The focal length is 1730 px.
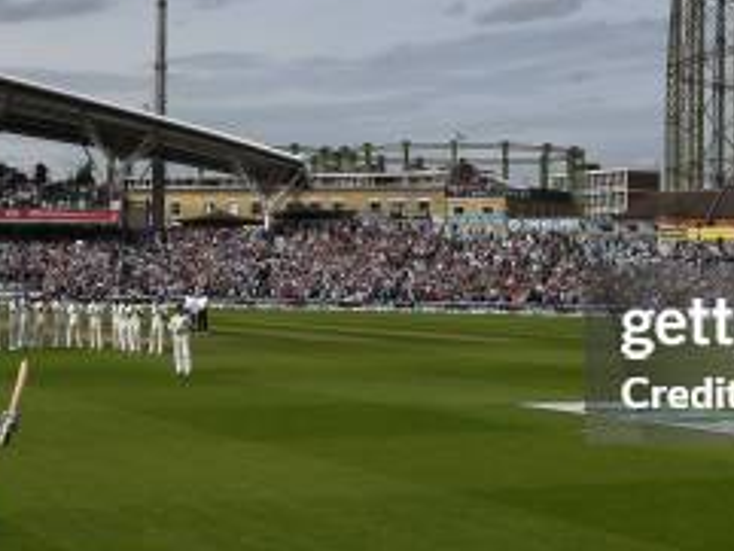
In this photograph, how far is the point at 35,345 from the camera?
49067 millimetres

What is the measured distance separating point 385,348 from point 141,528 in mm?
32471

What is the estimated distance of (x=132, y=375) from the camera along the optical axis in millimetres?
37777

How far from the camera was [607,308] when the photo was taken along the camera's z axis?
7561cm

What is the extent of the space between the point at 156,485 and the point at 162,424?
272 inches

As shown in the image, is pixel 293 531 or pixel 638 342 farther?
pixel 638 342

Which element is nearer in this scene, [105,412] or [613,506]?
[613,506]

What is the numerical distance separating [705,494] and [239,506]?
540 centimetres

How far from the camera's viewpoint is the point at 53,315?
50076 mm

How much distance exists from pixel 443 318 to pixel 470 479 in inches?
2110

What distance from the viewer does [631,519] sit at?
59.8 ft

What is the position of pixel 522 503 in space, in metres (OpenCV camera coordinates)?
(1.72, 2.52, 19.25)

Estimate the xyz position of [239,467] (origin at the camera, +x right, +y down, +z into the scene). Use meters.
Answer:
(-1.62, 2.43, 22.29)

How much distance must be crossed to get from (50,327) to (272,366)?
40.0 feet

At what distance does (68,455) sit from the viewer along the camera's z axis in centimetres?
2340

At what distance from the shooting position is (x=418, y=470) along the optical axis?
868 inches

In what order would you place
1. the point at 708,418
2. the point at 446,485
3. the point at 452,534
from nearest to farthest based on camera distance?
the point at 452,534, the point at 446,485, the point at 708,418

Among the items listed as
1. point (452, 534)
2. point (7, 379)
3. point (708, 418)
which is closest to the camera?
point (452, 534)

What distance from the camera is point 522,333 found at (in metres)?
61.0

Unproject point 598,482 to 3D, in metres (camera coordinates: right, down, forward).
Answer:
(2.80, 2.50, 21.07)

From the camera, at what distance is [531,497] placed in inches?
776

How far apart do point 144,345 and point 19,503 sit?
2897 cm

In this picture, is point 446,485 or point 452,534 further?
point 446,485
